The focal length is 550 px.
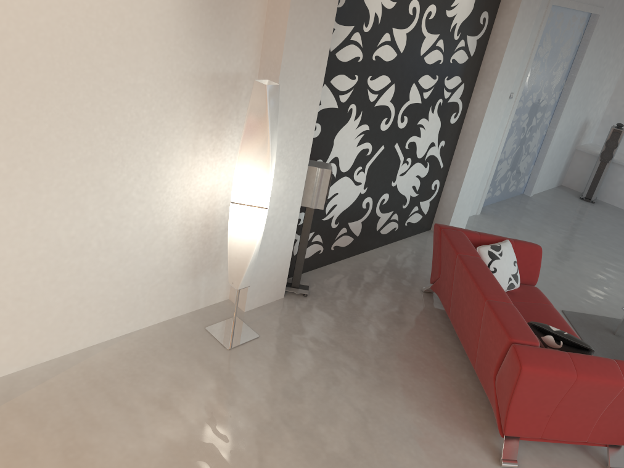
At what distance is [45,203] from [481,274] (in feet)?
9.05

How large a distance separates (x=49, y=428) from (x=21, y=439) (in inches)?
5.5

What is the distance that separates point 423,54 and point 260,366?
114 inches

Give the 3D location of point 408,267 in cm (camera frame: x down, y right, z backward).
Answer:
(33, 93, -525)

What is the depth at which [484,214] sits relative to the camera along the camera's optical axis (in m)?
6.89

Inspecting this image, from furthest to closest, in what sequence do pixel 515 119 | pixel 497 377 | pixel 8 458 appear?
1. pixel 515 119
2. pixel 497 377
3. pixel 8 458

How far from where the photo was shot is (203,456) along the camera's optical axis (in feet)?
9.57

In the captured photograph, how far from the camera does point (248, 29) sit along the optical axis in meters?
3.29

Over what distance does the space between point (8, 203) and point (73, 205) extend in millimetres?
328

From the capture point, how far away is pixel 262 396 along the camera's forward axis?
339 cm

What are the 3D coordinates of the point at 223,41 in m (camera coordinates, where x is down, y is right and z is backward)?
(-1.13, -0.52, -3.21)

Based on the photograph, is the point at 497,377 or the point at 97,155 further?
the point at 497,377

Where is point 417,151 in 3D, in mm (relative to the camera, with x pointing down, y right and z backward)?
(-790, 1005, -5225)

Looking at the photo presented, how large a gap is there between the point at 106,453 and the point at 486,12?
4683 mm

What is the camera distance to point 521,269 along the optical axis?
449 centimetres

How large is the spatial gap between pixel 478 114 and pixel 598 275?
2.19 meters

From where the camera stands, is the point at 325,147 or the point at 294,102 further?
the point at 325,147

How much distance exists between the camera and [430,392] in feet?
12.1

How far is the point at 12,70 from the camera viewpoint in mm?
2502

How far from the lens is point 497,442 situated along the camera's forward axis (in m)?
3.40

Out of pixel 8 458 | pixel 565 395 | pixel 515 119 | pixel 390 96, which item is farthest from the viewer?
pixel 515 119

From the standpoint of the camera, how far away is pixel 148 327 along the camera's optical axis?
3.78 metres

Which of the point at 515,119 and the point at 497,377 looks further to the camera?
the point at 515,119
